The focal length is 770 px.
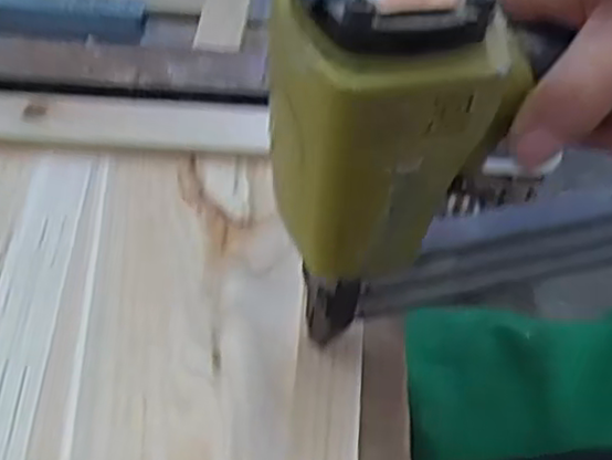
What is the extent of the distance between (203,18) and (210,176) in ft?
0.417

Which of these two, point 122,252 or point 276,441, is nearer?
point 276,441

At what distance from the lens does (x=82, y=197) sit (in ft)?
1.233

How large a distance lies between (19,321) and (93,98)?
0.128 meters

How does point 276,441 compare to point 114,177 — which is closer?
point 276,441

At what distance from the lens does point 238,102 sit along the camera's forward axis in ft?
1.384

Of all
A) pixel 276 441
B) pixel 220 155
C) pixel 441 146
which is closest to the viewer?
pixel 441 146

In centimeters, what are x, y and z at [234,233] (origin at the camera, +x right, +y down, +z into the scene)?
(-3.4, 0.2, 37.4)

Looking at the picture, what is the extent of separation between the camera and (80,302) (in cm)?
34.4

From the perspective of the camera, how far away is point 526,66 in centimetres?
24.1

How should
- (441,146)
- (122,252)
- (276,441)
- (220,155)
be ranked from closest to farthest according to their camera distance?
1. (441,146)
2. (276,441)
3. (122,252)
4. (220,155)

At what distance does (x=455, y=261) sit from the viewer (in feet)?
1.037

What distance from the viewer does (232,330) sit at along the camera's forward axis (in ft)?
1.133

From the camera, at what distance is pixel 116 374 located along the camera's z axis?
1.078 feet

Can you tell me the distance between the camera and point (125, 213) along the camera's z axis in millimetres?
375

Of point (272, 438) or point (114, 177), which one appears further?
point (114, 177)

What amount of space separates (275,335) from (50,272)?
0.106m

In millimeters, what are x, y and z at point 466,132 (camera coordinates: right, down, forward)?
(47, -29, 223)

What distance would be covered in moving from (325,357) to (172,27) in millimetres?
239

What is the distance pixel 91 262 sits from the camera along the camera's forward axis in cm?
35.6

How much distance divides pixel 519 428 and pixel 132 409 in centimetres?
21.2

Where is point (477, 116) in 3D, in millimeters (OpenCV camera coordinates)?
(49, -33, 220)

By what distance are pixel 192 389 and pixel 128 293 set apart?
5.3cm
